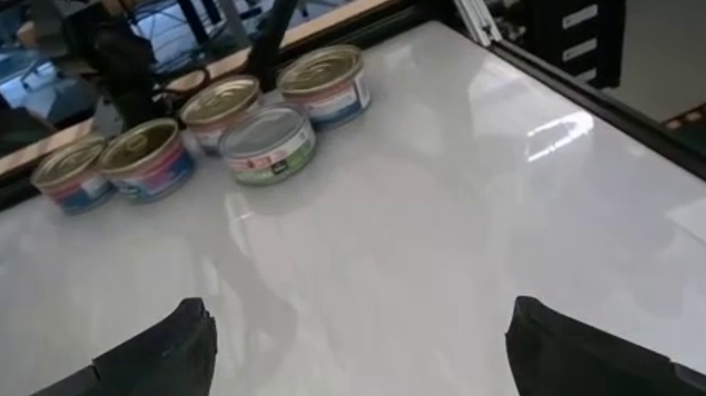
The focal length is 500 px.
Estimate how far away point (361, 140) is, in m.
0.44
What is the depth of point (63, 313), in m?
0.40
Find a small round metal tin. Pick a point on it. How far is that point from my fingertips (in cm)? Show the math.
Where the fingertips would meet: pixel (361, 326), depth ≈ 11.0 cm
Small round metal tin: pixel (270, 142), depth ≈ 42.4 cm
Ahead = object depth - fingertip depth = 42.4 - 11.0 = 31.4 cm
Right of the fingertips ≈ -4.8 cm
Down from the fingertips ≈ -10.1 cm
Distance = √(ahead² + right² + down²) = √(31.4² + (-4.8)² + (-10.1)²) = 33.3 cm
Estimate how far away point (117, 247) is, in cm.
44.7
